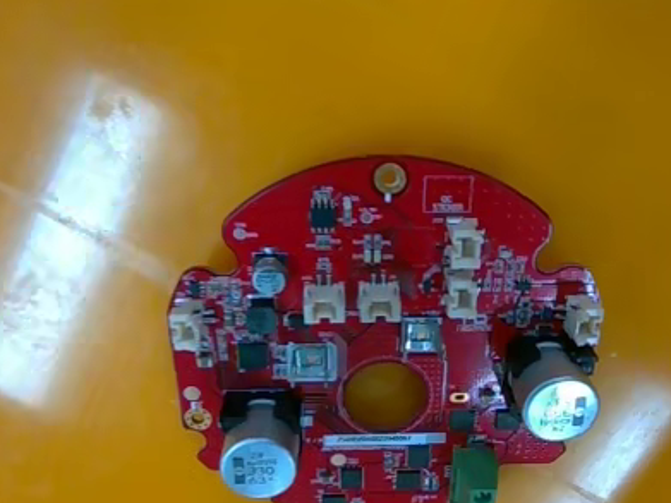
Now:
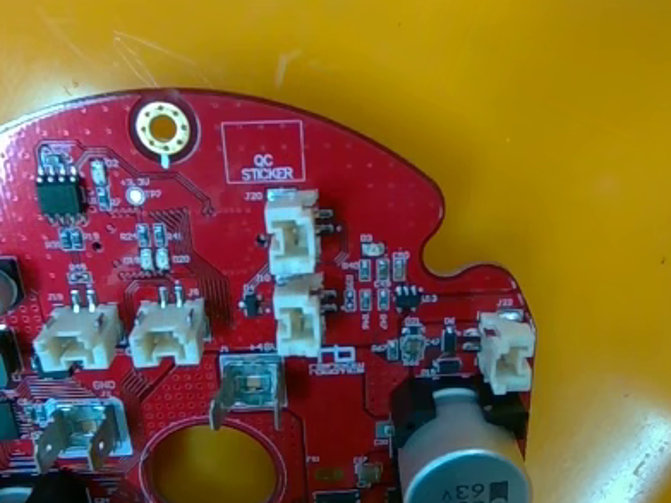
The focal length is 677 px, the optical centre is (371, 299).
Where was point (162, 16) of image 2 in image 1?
[397, 110]
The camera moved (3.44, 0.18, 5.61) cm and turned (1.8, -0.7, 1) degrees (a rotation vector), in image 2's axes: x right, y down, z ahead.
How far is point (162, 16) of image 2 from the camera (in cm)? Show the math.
Same point in image 1: (397, 110)
Lens distortion: small
Corrected for the turn = (397, 110) rotated by (-1.8, 0.7, -1) degrees = (402, 132)
Shift in x = 402 - 162 = 240 px
Pixels from centre = 402 - 371 = 31 px
Depth = (focal length * move right - pixels from centre * move ahead) / shift = (677 * 3.44 - 31 * 5.61) / 240 = (2328.88 - 173.91) / 240 = 2154.97 / 240 = 9.0 cm
